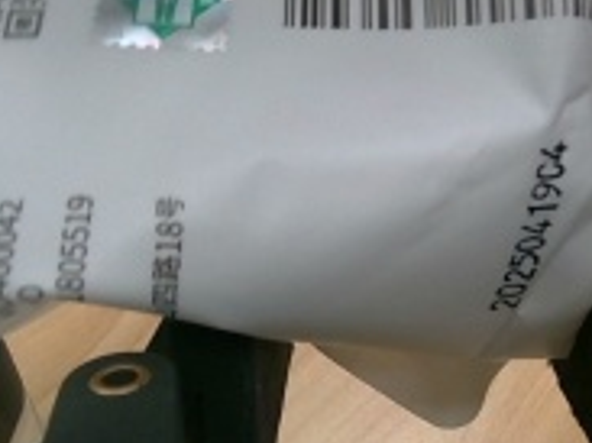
the spot at pixel (x=354, y=431) z distance from camera: 7.9 in
depth at the spot at pixel (x=512, y=409): 7.9 in
the spot at pixel (x=150, y=43) depth estimate: 2.4 in
estimated 3D distance, the spot at pixel (x=247, y=8) to the spot at pixel (x=114, y=27): 0.5 in
the spot at pixel (x=490, y=244) distance to camera: 2.4 in
